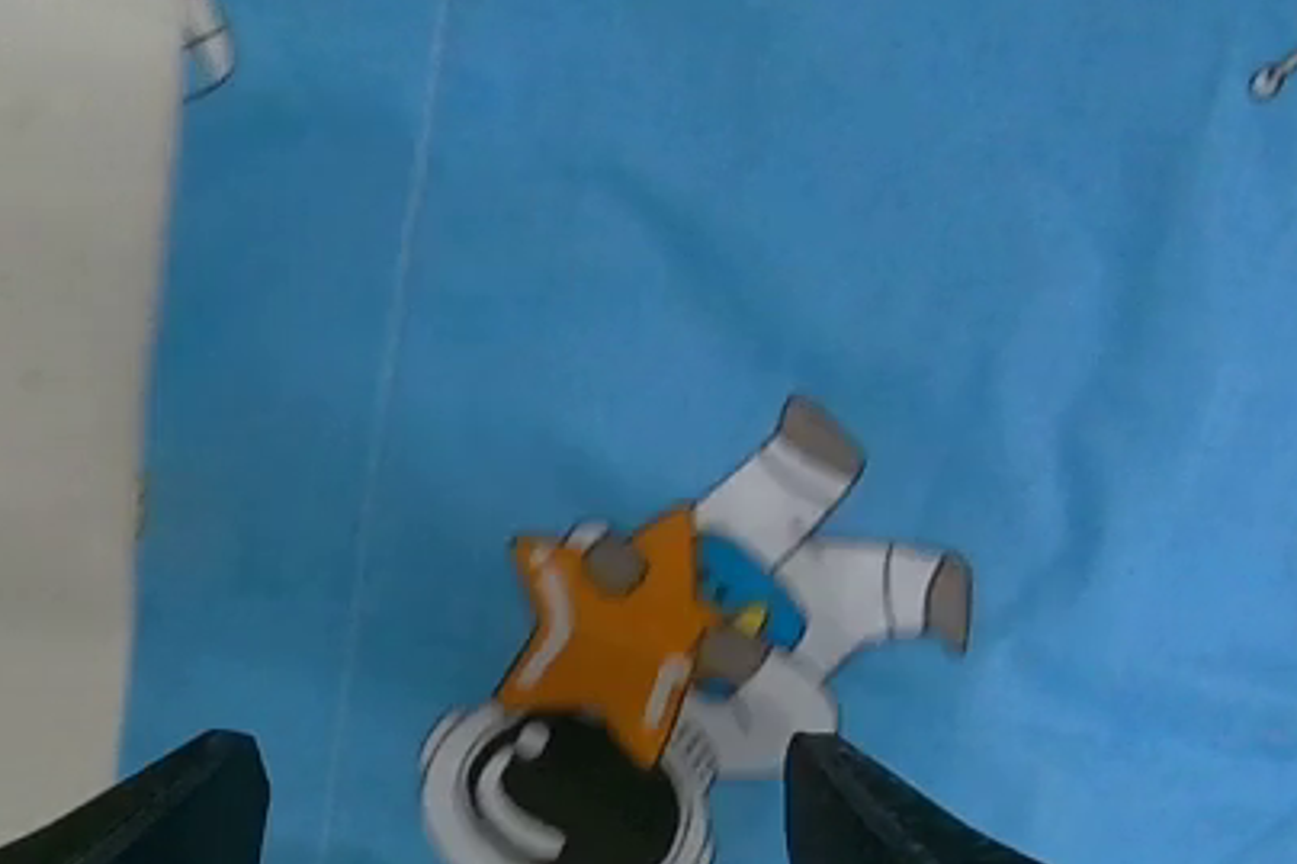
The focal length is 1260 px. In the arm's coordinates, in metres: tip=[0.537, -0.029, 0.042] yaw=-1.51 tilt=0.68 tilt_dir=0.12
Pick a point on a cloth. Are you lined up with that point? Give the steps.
Cloth: pixel (929, 165)
Going straight down, the gripper lands at: (522, 727)
Gap right in the picture: about 0.046 m
Gap up in the picture: about 0.066 m
Picture right, in the arm's axes = (cos(yaw), sin(yaw)) = (cos(-1.51), sin(-1.51)) = (0.061, -0.998)
Picture up, in the arm's axes = (-sin(yaw), cos(yaw)) = (0.998, 0.061)
Move = gap right * picture right + gap up * picture up = 0.046 * (0.061, -0.998) + 0.066 * (0.998, 0.061) = (0.069, -0.042) m
Goal = tip + move = (0.537, -0.029) + (0.069, -0.042) = (0.606, -0.071) m
Length of the move = sqrt(0.069^2 + (-0.042)^2) = 0.081 m
Lined up (within 0.02 m)? 0.081 >= 0.02, so no
